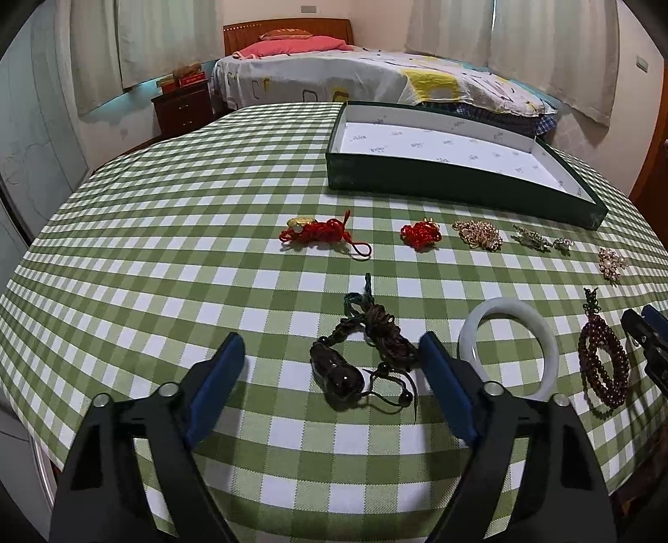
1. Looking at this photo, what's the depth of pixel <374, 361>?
0.123 meters
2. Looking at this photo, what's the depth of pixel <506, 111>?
0.726 meters
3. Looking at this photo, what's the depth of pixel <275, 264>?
0.166 meters
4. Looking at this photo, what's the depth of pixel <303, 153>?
0.275 meters
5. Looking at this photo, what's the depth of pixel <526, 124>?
0.878 meters
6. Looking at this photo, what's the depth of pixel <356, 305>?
0.144 meters
